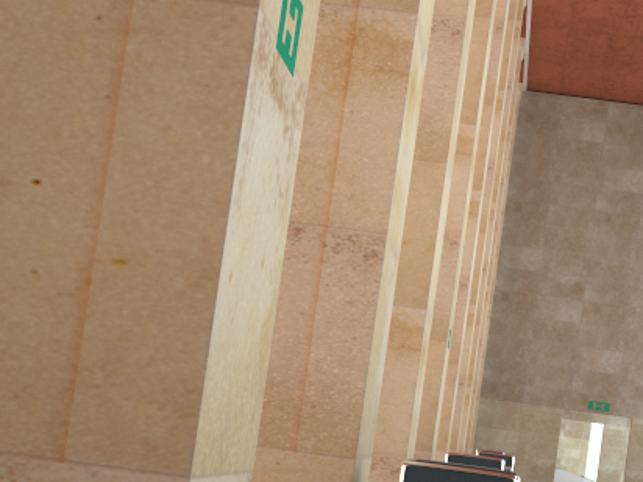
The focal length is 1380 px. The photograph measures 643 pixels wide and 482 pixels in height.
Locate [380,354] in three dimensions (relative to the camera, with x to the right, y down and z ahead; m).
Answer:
(0.57, 1.10, 13.37)

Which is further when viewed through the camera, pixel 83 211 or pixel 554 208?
pixel 554 208

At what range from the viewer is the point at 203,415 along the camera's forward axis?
6036mm

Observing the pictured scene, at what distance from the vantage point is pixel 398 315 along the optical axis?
754 inches

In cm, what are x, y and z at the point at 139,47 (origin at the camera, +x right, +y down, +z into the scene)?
(-78, -83, 623)

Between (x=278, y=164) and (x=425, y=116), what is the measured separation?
41.5 feet

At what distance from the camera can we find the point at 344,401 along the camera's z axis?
1248 cm

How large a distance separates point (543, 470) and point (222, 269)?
5404 cm

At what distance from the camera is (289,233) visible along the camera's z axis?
1281cm

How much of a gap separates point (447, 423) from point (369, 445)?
18782mm

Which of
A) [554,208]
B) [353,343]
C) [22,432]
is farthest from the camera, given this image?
[554,208]

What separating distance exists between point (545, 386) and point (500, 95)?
22300mm

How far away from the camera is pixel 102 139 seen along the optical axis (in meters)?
6.23

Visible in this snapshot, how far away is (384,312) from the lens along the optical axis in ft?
43.7

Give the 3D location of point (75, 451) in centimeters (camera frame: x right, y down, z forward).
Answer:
(-105, 91, 601)

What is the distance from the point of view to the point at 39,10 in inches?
250

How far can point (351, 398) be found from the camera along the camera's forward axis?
12478 millimetres

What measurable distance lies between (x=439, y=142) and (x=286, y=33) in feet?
41.7

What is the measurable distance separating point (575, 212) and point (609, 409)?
8.70 metres

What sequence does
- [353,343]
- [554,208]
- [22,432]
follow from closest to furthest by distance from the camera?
[22,432]
[353,343]
[554,208]

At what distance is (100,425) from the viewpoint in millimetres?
6013

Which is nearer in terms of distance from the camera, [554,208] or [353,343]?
[353,343]
